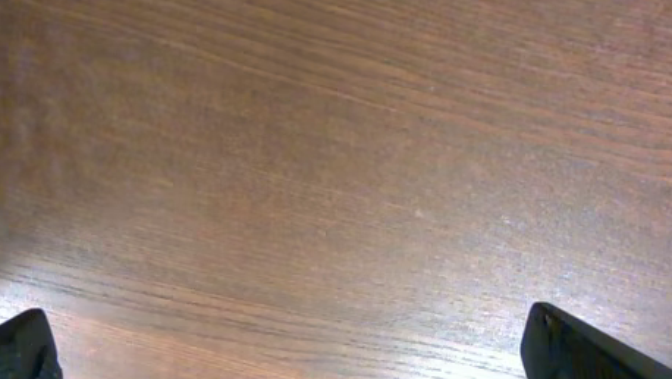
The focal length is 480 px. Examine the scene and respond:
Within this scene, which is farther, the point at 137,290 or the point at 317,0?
the point at 137,290

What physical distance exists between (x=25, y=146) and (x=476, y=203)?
265 millimetres

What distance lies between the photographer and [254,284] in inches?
11.49

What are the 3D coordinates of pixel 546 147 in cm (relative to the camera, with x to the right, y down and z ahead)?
(11.7, -2.4, 27.6)

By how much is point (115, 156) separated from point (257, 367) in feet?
0.524

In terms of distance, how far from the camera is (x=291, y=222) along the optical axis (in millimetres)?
282

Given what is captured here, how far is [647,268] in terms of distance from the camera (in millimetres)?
298

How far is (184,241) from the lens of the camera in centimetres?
28.3

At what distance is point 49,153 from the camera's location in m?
0.265

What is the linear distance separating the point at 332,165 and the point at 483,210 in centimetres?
9.1

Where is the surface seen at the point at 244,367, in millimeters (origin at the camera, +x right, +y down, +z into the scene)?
(-59, 114, 307)

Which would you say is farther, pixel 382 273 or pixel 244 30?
pixel 382 273

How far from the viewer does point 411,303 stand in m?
0.299

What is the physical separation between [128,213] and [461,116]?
20.1cm

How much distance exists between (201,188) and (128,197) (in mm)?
45

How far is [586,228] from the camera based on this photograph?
0.290 m

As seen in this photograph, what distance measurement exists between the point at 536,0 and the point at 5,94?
0.299 meters

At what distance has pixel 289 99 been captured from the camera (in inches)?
10.34

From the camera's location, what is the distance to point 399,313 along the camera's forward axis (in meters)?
0.300

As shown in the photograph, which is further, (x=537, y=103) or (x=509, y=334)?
(x=509, y=334)

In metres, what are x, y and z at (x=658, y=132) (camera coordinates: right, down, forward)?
(0.177, -0.032, 0.277)
